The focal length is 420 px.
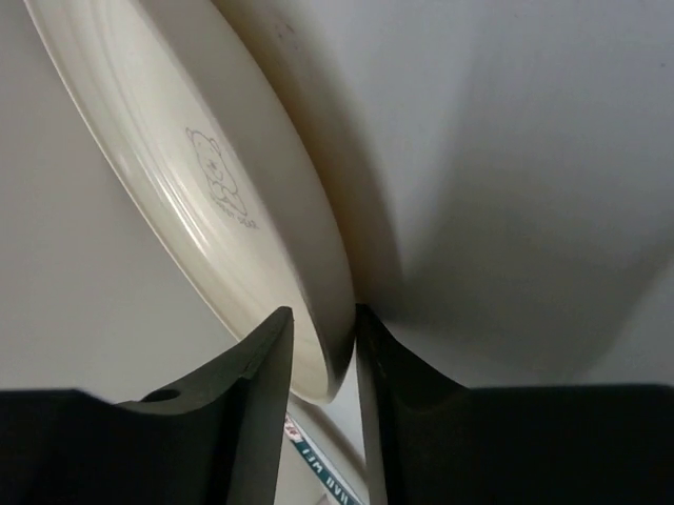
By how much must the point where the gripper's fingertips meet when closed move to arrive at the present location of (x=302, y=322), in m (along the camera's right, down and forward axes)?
(-0.010, 0.008, 0.022)

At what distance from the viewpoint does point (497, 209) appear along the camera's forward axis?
0.08 meters

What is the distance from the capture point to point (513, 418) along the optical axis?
0.03 meters

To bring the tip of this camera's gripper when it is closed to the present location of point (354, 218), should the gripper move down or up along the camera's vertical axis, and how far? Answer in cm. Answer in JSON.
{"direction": "up", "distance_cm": 3.0}

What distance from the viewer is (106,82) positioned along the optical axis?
0.581ft

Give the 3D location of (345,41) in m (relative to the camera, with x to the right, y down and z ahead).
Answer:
(0.001, -0.042, 0.080)

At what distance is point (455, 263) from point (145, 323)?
259 mm

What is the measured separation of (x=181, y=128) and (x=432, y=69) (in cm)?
12.7

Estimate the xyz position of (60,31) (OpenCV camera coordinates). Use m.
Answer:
(-0.110, -0.088, 0.162)

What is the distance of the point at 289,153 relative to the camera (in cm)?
9.3

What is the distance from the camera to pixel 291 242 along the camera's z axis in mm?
96

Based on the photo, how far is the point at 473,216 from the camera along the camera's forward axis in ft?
0.27

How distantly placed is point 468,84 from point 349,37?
2.7cm

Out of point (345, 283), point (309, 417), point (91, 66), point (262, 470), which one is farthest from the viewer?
point (309, 417)

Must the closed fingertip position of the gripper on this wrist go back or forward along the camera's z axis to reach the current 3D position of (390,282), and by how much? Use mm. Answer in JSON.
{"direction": "back", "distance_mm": 26}

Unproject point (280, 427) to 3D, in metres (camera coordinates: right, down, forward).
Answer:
(-0.016, 0.046, 0.111)

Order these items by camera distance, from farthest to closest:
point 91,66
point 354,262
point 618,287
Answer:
point 91,66
point 354,262
point 618,287

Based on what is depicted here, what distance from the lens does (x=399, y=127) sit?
3.25 inches

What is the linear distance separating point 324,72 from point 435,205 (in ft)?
0.12

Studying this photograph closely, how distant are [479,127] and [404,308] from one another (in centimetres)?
6.8

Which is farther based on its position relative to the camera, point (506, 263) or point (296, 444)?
point (296, 444)

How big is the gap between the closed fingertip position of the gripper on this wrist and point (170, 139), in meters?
0.10

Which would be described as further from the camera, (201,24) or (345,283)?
(345,283)

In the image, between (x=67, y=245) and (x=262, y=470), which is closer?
(x=262, y=470)

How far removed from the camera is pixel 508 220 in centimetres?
7.5

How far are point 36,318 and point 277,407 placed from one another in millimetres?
201

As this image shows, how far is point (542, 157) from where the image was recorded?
63mm
